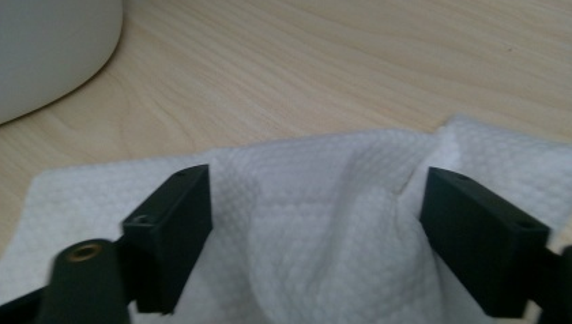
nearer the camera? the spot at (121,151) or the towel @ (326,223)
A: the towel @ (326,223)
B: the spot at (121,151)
A: the towel @ (326,223)
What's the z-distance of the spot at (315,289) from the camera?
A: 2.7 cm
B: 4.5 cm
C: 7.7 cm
C: 7.7 cm
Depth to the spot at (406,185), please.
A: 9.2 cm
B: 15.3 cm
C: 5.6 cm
A: 9.2 cm
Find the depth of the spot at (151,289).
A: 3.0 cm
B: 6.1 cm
B: 6.1 cm
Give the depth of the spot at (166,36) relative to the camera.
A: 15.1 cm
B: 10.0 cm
A: 15.1 cm
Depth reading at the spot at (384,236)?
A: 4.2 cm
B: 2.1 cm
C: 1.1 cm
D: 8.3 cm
D: 8.3 cm
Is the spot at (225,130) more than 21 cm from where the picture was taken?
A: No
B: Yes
A: No
